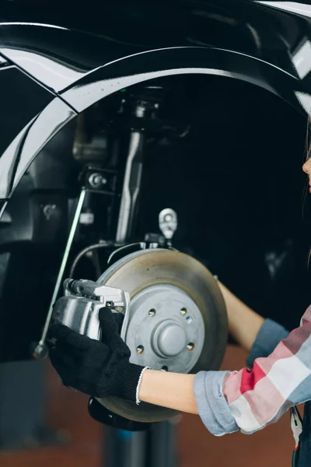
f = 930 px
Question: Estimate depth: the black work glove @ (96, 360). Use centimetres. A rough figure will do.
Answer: 151 centimetres

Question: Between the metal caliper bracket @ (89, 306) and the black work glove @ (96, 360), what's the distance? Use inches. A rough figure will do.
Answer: 4 inches

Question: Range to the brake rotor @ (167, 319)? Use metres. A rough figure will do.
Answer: 1.65 metres

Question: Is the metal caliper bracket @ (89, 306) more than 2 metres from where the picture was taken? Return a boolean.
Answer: false

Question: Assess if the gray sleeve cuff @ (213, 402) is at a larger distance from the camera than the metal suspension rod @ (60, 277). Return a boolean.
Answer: false

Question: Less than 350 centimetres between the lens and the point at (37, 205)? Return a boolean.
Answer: true

